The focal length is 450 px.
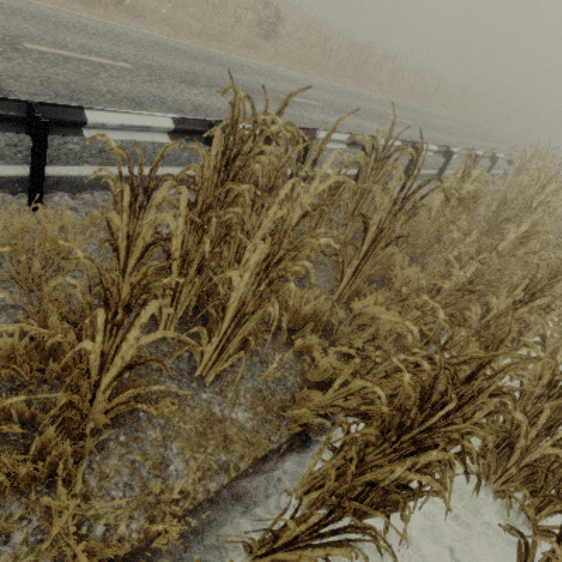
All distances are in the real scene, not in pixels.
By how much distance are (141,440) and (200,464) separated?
1.41ft

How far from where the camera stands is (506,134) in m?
31.3

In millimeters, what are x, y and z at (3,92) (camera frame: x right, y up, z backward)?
(-3315, 2296, -6111)

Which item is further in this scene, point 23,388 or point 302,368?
point 302,368

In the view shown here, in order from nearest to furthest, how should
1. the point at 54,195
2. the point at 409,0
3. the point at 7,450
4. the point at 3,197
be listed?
the point at 7,450, the point at 3,197, the point at 54,195, the point at 409,0

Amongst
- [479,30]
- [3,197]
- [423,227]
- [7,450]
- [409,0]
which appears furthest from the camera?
[479,30]

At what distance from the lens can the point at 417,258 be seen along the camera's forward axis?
714 centimetres

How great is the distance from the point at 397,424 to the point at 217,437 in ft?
4.34

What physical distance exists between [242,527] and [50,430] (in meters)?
1.42

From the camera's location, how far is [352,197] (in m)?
6.20

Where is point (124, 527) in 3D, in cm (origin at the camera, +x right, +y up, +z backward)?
(-89, -145, -277)

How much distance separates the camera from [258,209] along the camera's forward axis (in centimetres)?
408

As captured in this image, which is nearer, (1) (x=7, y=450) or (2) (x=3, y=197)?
(1) (x=7, y=450)

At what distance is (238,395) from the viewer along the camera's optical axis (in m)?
3.70

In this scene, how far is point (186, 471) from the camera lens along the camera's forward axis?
3.13 metres

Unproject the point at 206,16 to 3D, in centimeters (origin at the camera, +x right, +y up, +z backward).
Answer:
(-256, 958, -1711)

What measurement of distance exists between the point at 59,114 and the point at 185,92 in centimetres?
478

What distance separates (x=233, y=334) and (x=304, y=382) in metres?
1.09

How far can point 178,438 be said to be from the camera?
10.6 ft

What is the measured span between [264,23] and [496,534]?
20.2 meters

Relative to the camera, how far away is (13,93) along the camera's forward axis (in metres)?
6.18

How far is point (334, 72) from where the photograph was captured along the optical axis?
22.0 metres

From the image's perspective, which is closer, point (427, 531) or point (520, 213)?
point (427, 531)
